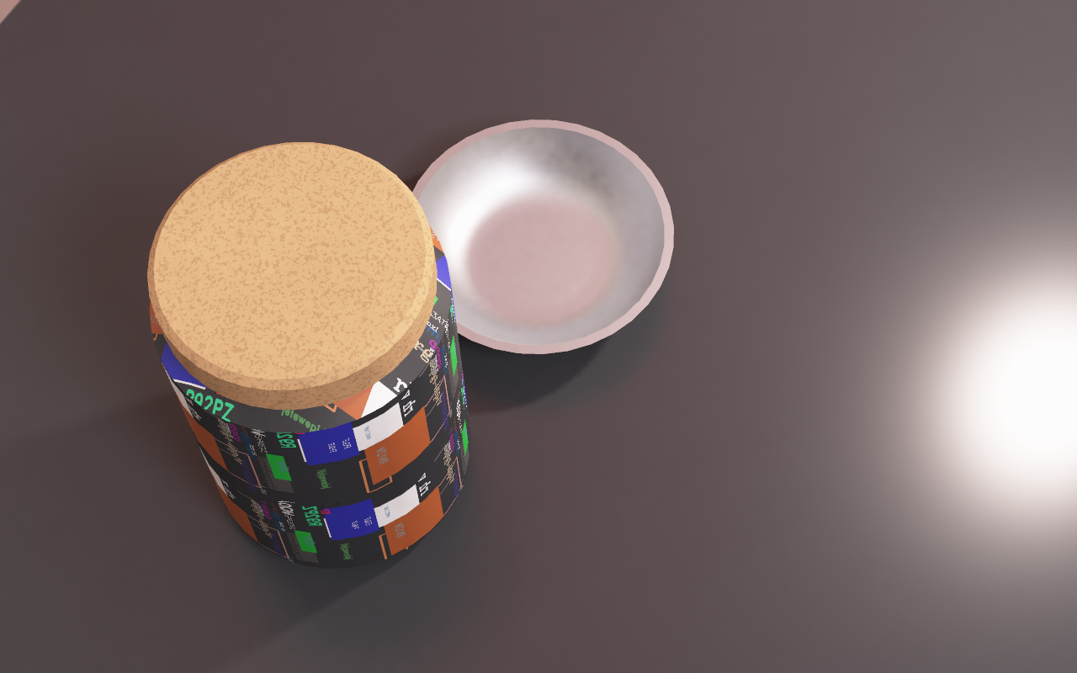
Between the jar @ x=314, y=351 and point x=68, y=614, the greater distance from the camera belongs to point x=68, y=614.
Between point x=376, y=234 and point x=553, y=229, the greater distance from the camera belongs to point x=553, y=229.
The image puts point x=182, y=431 at a depth of 58.4 centimetres.
The distance separating point x=376, y=234 and point x=182, y=431 is roughly 14.2 centimetres.
